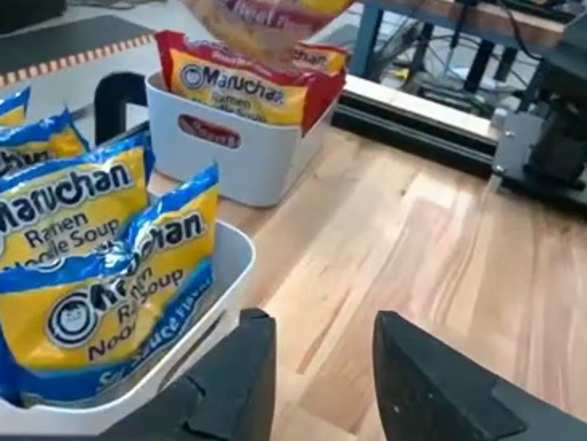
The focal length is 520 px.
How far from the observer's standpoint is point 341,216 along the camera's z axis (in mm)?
473

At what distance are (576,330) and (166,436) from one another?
16.39 inches

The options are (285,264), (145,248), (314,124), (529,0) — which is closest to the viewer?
(145,248)

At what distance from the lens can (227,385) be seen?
0.229ft

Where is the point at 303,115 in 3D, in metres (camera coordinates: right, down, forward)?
(0.008, -0.086, 0.433)

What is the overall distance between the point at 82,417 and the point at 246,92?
302mm

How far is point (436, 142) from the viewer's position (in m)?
0.603

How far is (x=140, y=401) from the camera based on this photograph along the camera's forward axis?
0.671ft

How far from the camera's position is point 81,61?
283.7cm

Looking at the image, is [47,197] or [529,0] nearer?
[47,197]

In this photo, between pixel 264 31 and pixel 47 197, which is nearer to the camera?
pixel 47 197

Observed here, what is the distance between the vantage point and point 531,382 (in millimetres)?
347

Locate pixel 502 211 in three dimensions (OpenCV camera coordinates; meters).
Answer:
(0.211, -0.009, 0.530)

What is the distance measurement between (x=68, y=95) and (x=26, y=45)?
69.2 centimetres

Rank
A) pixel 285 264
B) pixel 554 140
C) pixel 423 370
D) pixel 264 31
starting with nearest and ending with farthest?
pixel 423 370 < pixel 264 31 < pixel 285 264 < pixel 554 140

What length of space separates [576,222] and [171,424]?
1.860ft

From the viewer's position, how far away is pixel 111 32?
325.8cm

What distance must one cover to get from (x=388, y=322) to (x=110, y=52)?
3.265 metres

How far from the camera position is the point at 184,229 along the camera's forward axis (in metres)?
0.246

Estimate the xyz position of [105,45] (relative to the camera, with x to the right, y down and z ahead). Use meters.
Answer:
(-1.106, -1.022, 3.073)

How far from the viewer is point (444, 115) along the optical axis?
2.245 feet

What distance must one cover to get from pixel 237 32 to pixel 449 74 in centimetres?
279.0

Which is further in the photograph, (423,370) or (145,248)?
(145,248)
